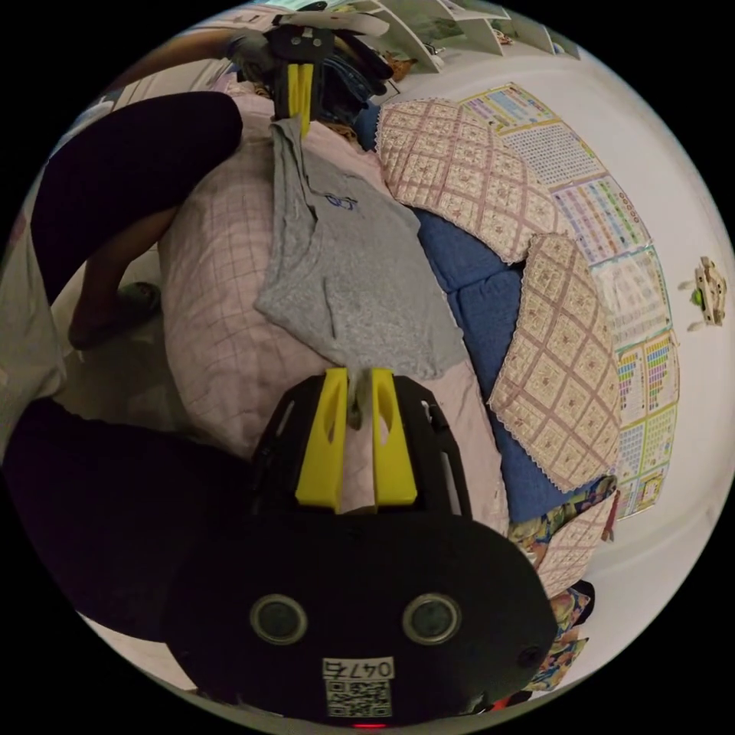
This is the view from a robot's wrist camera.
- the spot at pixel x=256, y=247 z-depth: 20.7cm.
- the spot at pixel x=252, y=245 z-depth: 20.4cm.
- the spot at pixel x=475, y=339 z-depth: 73.2cm.
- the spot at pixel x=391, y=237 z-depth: 48.8cm.
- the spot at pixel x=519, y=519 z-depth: 78.9cm.
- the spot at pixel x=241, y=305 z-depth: 19.6cm.
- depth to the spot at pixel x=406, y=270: 49.1cm.
